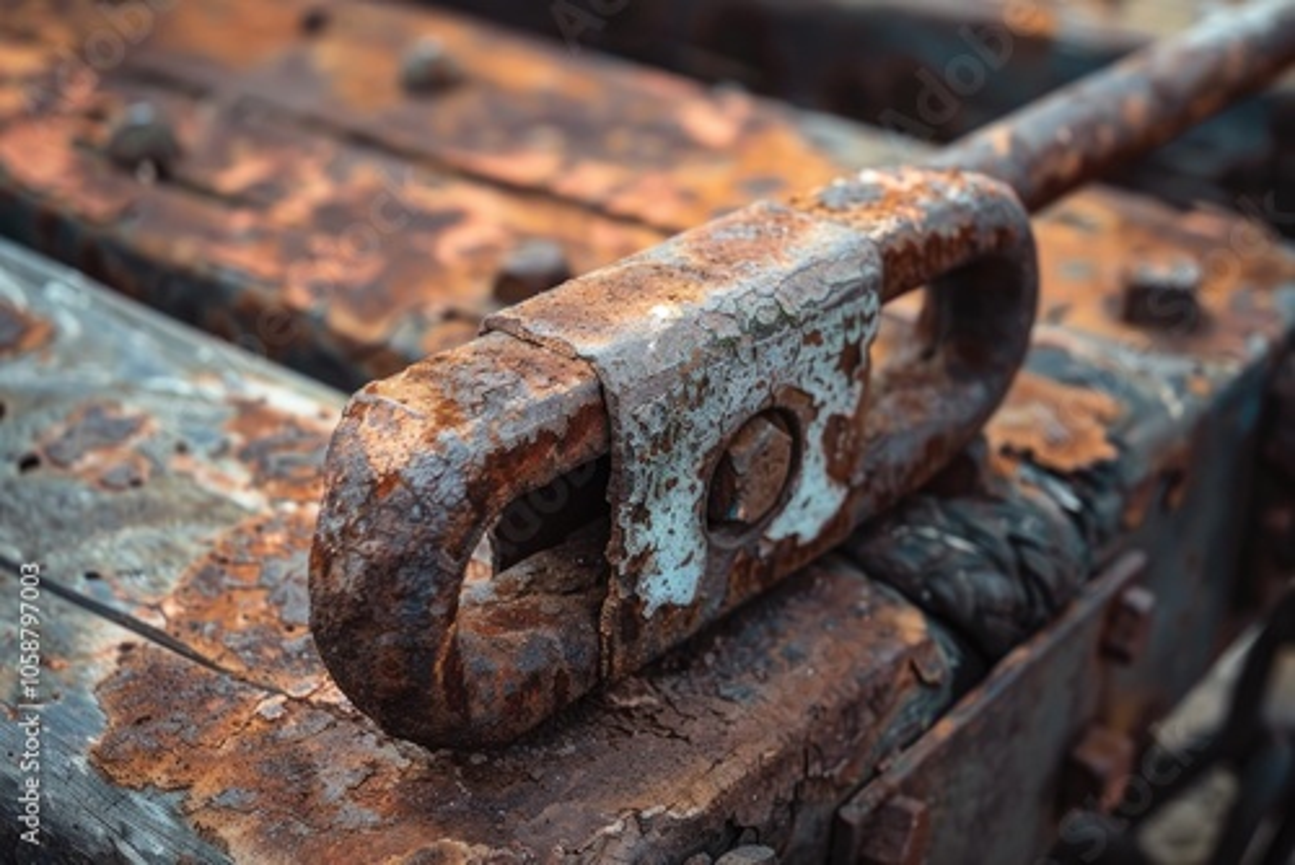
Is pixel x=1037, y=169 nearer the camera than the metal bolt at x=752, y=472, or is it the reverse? the metal bolt at x=752, y=472
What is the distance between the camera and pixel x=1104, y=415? 62 cm
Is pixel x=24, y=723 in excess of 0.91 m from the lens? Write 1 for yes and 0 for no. 0
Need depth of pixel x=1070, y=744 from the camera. 61 cm
